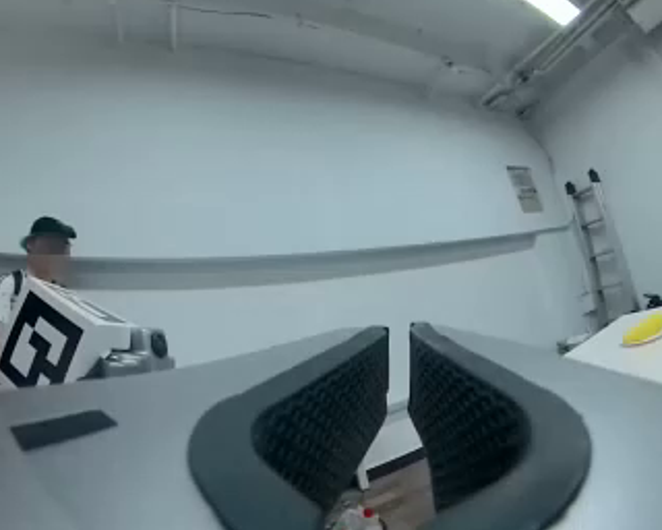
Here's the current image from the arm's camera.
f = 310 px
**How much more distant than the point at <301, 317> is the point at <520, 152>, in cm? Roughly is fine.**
96

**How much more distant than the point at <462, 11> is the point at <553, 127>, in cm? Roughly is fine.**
102

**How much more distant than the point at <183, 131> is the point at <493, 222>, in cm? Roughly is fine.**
71

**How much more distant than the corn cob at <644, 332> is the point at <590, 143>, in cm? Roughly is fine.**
191

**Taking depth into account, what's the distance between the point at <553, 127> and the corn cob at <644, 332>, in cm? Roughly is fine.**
349

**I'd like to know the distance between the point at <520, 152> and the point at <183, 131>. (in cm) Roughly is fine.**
342

